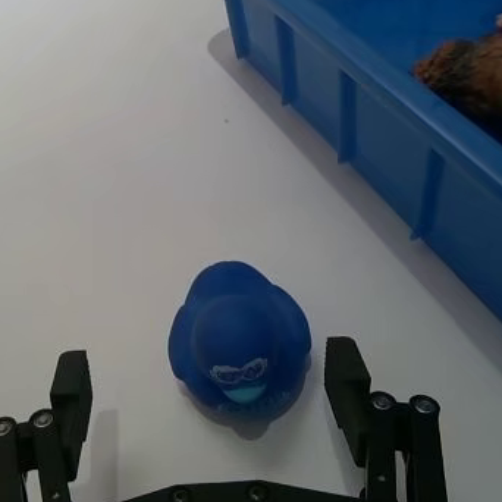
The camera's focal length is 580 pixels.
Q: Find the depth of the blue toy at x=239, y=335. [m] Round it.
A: About 0.17 m from the camera.
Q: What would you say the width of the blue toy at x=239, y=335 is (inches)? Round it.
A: Best guess: 2 in.
